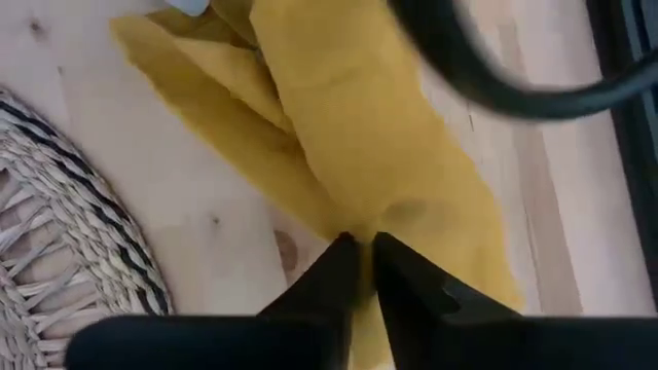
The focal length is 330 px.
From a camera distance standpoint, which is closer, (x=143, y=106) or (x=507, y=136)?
(x=143, y=106)

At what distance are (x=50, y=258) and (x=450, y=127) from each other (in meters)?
0.23

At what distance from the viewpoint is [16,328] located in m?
0.16

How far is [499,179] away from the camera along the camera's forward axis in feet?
0.67

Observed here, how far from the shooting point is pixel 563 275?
208mm

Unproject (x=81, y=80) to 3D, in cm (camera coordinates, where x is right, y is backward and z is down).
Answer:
(-13.0, -17.2, -5.6)

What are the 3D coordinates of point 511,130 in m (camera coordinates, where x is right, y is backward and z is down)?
(0.112, -0.205, -0.035)

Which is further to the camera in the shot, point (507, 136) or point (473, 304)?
point (507, 136)

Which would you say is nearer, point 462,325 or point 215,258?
point 462,325

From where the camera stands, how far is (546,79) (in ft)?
0.69

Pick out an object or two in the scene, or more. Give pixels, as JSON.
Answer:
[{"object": "unplaced napkin", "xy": [350, 134]}]

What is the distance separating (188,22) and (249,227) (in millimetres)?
113

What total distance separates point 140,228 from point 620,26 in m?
0.31

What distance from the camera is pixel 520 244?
20.5 centimetres

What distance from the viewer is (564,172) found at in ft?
0.69

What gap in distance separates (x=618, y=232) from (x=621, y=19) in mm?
134

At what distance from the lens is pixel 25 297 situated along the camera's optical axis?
164mm

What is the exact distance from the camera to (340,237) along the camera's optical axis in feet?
0.33
